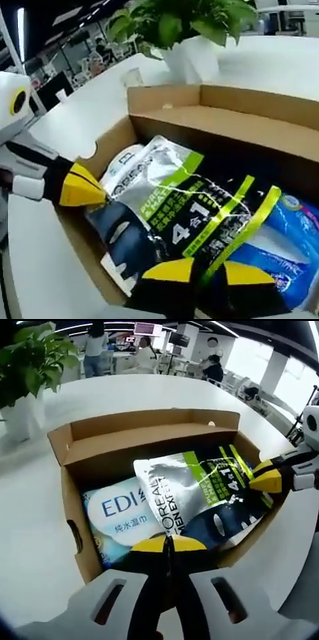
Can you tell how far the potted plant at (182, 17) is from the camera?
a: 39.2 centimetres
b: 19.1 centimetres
a
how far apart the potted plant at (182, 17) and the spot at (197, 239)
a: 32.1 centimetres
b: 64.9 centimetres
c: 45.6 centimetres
c
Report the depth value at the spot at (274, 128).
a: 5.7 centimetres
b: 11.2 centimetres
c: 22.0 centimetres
c
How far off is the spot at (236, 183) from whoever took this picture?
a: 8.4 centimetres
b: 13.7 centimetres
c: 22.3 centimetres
b
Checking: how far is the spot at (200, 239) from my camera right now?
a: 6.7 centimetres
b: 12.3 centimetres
b
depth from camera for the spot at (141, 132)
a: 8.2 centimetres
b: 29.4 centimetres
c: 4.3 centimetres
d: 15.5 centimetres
b
